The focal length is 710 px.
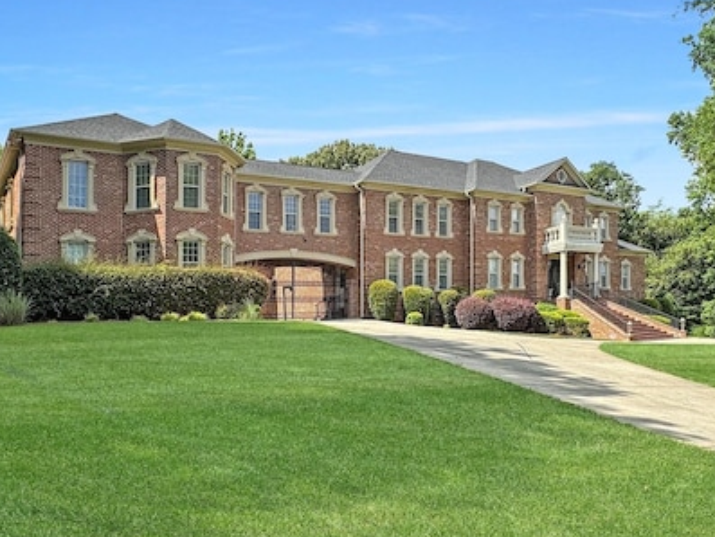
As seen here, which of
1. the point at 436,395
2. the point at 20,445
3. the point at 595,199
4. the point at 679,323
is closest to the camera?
the point at 20,445

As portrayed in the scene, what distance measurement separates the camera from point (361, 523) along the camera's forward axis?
4.33 metres

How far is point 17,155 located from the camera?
25.8 metres

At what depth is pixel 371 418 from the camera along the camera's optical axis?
7.30 meters

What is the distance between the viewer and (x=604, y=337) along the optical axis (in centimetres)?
3026

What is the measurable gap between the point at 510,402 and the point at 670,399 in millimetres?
2966

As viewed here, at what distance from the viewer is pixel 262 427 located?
667 cm

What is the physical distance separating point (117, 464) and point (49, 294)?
16742 mm

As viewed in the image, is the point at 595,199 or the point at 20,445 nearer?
the point at 20,445

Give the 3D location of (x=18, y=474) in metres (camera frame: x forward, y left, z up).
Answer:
(4.92, 2.37, -1.44)

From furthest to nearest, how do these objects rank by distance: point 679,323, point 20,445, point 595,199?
point 595,199, point 679,323, point 20,445

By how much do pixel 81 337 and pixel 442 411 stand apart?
989 centimetres

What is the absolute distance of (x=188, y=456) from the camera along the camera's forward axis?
5.58 m

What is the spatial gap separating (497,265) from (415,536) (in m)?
32.3

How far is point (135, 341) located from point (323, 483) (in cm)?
985

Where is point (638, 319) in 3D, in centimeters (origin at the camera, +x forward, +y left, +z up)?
(3212, -1261, -230)

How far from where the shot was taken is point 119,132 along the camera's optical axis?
2625cm

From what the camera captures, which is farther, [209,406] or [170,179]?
[170,179]

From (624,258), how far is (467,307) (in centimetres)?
1574

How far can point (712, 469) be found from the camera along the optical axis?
6.05 m

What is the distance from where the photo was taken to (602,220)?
129 ft

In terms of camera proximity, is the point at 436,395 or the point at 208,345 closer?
the point at 436,395

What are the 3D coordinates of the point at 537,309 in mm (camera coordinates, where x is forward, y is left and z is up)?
(30179, -7606, -1712)
